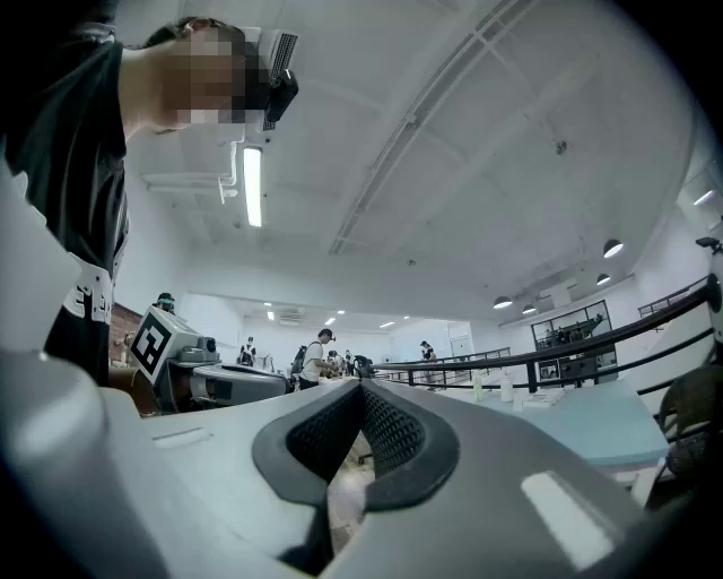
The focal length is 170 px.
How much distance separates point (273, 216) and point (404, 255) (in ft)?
10.28

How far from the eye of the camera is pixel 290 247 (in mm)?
3547

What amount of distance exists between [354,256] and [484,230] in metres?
3.13

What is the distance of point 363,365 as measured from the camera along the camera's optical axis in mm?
1686

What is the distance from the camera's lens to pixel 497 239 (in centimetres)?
348.9

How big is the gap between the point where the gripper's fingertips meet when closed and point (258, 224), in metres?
2.78

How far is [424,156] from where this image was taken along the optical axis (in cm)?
199.1

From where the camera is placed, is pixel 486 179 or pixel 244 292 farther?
pixel 244 292

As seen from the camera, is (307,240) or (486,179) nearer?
(486,179)

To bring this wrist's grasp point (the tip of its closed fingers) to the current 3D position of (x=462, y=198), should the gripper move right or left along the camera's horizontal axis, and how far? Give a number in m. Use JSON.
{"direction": "right", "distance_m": 1.863}

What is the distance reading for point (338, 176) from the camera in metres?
2.21

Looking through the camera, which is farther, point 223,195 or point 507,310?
point 507,310

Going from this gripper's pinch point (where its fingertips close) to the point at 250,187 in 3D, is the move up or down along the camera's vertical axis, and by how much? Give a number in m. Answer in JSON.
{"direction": "up", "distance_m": 1.325}

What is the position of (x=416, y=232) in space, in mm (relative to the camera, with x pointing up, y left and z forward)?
(1369, -1200, 3498)

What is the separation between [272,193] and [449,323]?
6.06 metres

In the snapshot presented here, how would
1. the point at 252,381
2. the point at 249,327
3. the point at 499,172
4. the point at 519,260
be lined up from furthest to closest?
the point at 249,327 → the point at 519,260 → the point at 499,172 → the point at 252,381

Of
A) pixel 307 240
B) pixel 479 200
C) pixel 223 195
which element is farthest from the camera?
pixel 307 240

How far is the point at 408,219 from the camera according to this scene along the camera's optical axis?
10.492ft

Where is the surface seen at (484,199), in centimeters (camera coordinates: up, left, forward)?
(180.9, -232.1, 257.4)

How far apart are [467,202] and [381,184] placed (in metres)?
1.77

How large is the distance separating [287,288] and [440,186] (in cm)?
345.9

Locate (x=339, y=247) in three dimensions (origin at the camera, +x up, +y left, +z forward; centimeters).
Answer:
(107.2, 48.0, 370.1)

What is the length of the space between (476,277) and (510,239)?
5.839 ft

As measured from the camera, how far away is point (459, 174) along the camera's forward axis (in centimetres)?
220.3

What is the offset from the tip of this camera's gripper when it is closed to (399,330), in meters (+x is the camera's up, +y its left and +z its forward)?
(-1.194, -1.353, 5.766)

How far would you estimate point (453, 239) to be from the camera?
143.28 inches

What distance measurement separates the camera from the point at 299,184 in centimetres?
227.6
